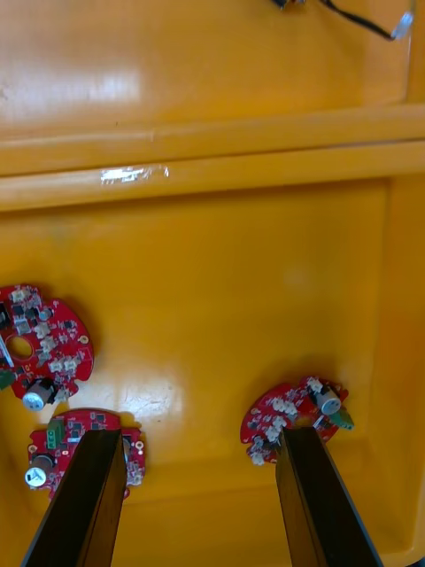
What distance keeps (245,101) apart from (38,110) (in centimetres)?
12.4

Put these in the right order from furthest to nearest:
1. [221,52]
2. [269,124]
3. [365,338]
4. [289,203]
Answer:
[365,338], [289,203], [221,52], [269,124]

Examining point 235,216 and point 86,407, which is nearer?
point 235,216

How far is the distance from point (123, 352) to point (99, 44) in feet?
0.651

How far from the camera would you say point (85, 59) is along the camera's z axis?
0.198 meters

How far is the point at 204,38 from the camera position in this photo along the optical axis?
0.198 meters

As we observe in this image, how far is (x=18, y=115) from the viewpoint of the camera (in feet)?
0.670

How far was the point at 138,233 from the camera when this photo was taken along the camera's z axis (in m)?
0.231

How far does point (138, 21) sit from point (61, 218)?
12.3 cm

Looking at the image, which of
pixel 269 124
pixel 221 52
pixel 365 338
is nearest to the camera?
pixel 269 124

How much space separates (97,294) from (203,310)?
75 millimetres

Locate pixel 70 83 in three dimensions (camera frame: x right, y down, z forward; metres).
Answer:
(-0.078, -0.112, 0.201)

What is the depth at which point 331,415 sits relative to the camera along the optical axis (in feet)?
0.875

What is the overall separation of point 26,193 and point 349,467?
1.084 feet

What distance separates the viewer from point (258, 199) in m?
0.230

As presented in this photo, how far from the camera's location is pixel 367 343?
0.892 ft

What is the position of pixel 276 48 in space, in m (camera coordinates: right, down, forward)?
(0.043, -0.133, 0.202)

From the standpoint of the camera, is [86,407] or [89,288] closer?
[89,288]

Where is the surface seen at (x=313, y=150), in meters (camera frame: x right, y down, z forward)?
(0.051, -0.058, 0.161)

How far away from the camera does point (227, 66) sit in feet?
0.668

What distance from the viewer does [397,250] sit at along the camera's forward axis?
0.770 ft

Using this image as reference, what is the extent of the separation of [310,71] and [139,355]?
22.1 centimetres

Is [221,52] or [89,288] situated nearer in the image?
[221,52]
